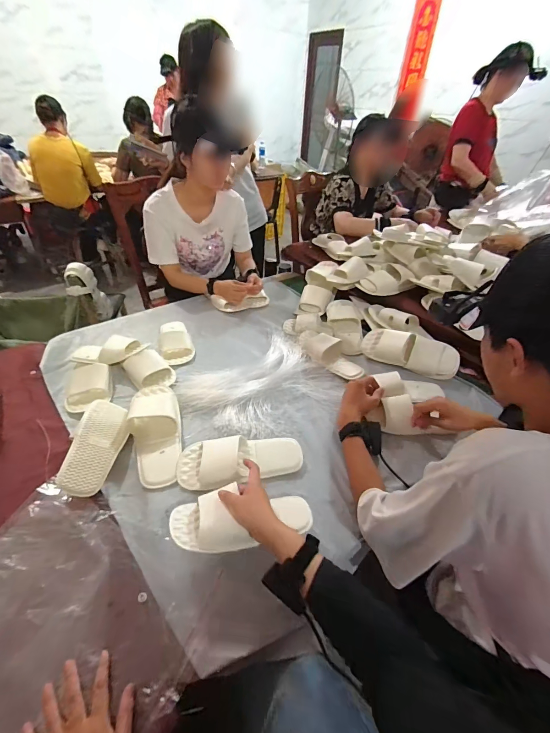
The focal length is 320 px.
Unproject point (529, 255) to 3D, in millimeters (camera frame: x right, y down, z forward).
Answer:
(314, -137, 399)

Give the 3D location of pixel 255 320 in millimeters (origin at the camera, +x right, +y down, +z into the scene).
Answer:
(-66, -152, 1067)

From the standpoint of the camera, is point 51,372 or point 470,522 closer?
point 470,522

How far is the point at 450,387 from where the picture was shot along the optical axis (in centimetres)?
83.0

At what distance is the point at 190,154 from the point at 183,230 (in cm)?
23.4

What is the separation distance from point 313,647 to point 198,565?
217 millimetres

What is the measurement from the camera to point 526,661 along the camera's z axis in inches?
20.57

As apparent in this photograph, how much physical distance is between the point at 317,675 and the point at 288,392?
0.515 metres

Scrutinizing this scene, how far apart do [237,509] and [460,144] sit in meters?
1.955

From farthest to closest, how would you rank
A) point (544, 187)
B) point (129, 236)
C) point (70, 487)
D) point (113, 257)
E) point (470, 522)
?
point (113, 257) → point (129, 236) → point (544, 187) → point (70, 487) → point (470, 522)

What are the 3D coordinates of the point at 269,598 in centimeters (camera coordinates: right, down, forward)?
(-0.9, 36.3, 50.4)

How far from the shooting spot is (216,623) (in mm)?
491

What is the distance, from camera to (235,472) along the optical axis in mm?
620

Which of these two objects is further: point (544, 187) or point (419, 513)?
point (544, 187)

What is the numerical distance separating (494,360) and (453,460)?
0.144 meters

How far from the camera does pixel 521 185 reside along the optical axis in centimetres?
124.1

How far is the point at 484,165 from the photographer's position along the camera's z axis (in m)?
1.548

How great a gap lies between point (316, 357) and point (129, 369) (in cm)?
49.5

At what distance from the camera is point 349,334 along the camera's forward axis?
3.211ft

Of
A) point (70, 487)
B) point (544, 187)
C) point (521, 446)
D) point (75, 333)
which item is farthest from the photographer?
point (544, 187)

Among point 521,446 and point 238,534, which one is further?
point 238,534

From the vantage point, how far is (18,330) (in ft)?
4.078

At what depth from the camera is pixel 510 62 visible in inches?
54.31
